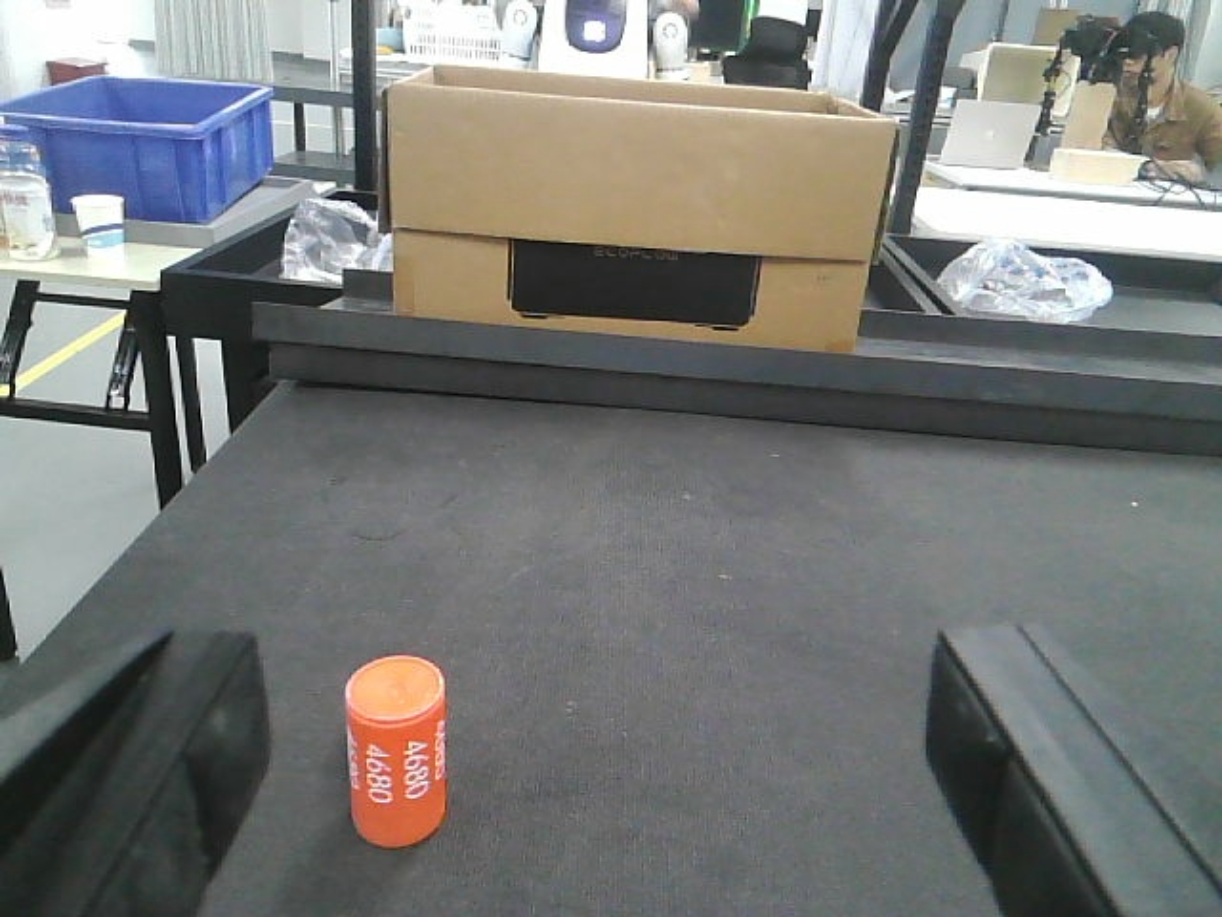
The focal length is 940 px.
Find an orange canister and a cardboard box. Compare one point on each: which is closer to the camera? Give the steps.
Orange canister: at (396, 692), depth: about 44.1 cm
Cardboard box: at (642, 209), depth: about 87.5 cm
Comparison: 44.1 < 87.5
Closer to the camera: orange canister
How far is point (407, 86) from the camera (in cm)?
82.6
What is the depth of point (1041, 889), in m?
0.081
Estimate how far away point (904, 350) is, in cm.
112.1
